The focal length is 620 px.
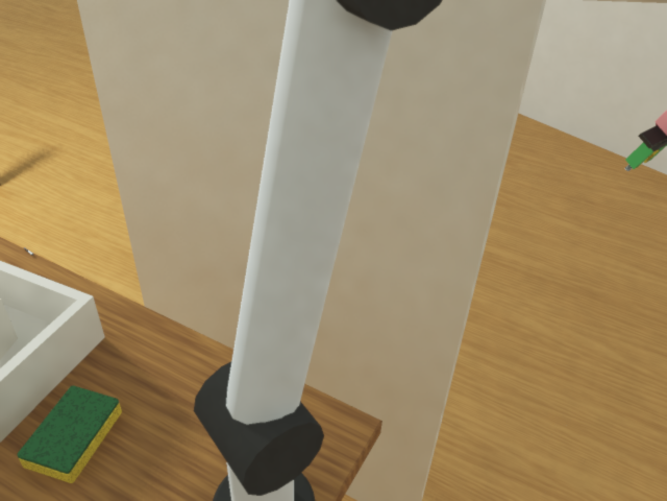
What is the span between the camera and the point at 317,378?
130.4cm

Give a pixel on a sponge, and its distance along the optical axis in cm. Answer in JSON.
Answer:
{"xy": [70, 434], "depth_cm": 67.8}

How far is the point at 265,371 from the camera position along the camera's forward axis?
18.05 inches

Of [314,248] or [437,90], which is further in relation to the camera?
[437,90]

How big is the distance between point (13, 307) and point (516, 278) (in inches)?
66.80

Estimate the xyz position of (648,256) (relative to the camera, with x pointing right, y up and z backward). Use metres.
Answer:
(1.163, -0.021, -2.282)

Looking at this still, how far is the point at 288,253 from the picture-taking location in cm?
40.3

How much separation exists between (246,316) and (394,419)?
0.873m

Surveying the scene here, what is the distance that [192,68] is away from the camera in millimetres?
997

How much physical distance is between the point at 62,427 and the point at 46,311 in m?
0.194

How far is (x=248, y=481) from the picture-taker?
19.22 inches

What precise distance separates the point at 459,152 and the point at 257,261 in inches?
19.56

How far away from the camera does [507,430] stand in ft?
5.502

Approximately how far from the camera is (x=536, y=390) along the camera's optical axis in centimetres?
178.4

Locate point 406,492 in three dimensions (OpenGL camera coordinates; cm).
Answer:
(16.3, -53.6, -137.5)

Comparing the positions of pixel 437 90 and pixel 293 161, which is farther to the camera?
pixel 437 90

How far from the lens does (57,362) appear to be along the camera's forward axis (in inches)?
29.47

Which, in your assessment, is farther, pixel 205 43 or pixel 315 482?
pixel 205 43
